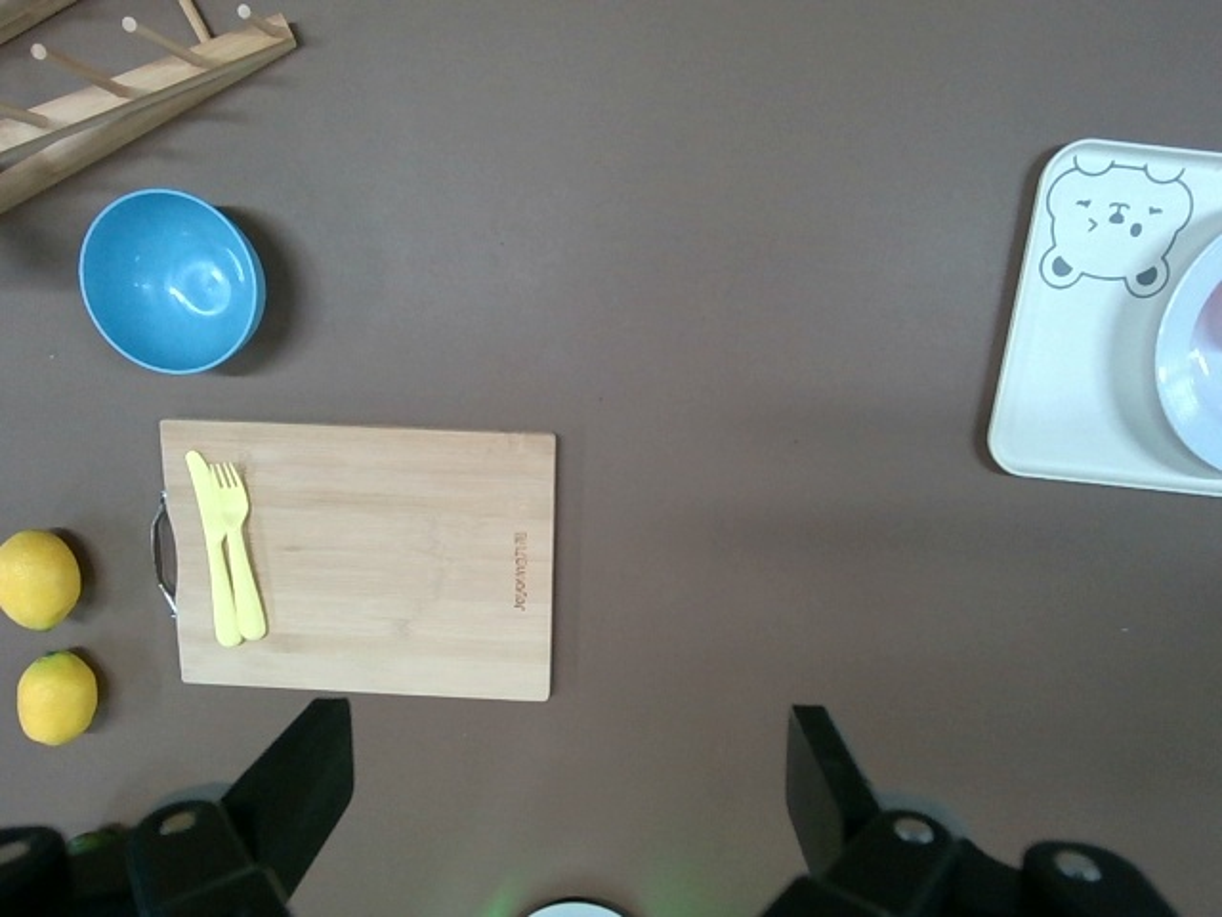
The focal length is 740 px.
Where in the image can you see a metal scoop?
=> not in the image
